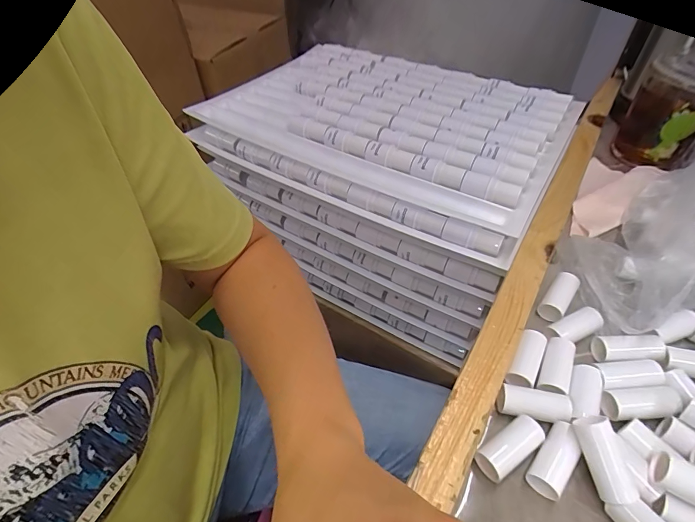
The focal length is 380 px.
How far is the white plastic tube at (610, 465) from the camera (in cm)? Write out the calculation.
Edges: (588, 416), (623, 504)
Real span ≈ 5.8 cm
Apparent span = √((623 - 588)² + (504 - 416)²) = 95 px
Distance = focal length × real span / apparent span = 380 × 5.8 / 95 = 23.2 cm
